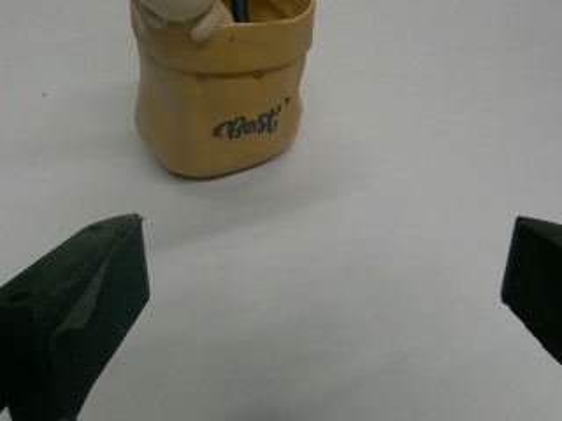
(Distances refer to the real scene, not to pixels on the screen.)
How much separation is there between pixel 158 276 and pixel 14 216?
0.072 meters

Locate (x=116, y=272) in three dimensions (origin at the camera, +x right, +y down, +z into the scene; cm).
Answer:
(-3.3, 1.3, 7.8)

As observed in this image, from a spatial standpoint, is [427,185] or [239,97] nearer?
[239,97]

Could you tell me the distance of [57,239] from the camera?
0.536 ft

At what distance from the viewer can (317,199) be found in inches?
7.55

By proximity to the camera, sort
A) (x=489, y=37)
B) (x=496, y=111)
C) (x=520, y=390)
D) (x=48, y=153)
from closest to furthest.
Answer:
(x=520, y=390) → (x=48, y=153) → (x=496, y=111) → (x=489, y=37)

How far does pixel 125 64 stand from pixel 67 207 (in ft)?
0.404

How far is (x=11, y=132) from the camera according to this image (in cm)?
20.2

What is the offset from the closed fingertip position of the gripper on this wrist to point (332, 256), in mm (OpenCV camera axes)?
(11, 13, 57)

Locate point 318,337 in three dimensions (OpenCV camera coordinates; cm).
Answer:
(1.5, 4.9, 14.7)

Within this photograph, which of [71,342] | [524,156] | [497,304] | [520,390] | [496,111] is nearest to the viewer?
[71,342]

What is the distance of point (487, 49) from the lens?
0.318 metres

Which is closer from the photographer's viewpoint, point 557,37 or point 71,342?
point 71,342

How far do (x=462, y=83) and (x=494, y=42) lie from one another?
0.090 metres

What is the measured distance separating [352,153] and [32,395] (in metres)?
0.186

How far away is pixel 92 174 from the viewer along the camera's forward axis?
0.189m

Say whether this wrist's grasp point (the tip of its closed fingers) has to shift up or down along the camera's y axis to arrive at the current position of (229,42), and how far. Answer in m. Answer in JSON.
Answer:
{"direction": "up", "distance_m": 0.070}

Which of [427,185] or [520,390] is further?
[427,185]

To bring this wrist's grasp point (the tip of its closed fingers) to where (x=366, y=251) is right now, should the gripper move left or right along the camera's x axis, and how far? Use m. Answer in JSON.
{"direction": "right", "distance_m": 0.027}

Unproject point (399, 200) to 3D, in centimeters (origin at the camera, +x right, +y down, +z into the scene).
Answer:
(6.2, -0.5, 19.7)

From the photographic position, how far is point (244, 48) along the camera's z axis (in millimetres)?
147

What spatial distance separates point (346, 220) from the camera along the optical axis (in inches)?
7.29

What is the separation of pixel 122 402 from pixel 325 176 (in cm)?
13.6

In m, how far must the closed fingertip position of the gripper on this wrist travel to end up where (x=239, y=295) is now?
0.057

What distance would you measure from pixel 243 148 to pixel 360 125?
8.8cm

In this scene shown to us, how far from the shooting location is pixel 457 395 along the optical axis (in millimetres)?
138

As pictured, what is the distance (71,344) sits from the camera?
6.4 cm
